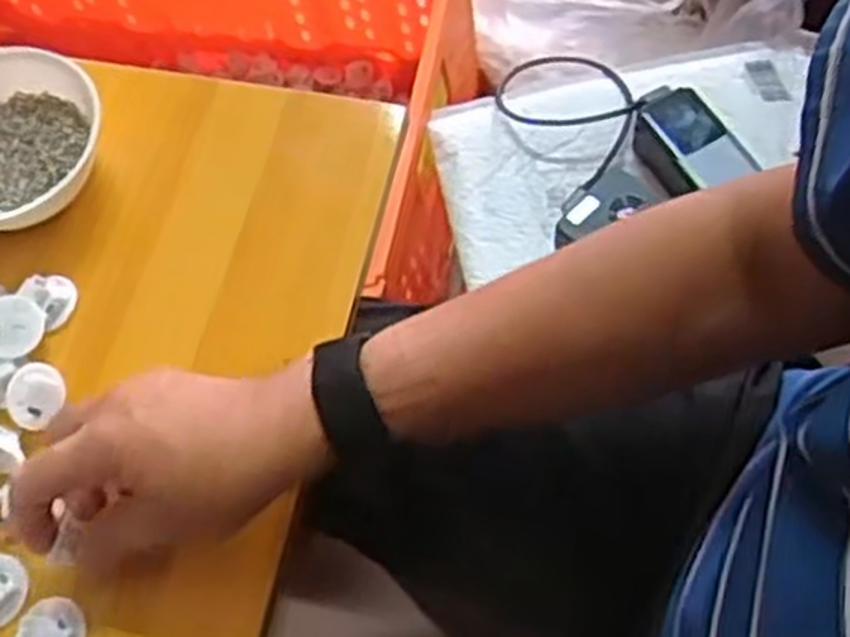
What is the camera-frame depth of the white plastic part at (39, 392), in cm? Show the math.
Edge pixels: (35, 361), (35, 431)
Real size across the line of sight ≈ 3.7 cm
Apparent size = 431 − 361 = 70 px
Focal length ≈ 1060 px
Distance from the camera = focal length × real size / apparent size = 1060 × 3.7 / 70 = 56.0 cm
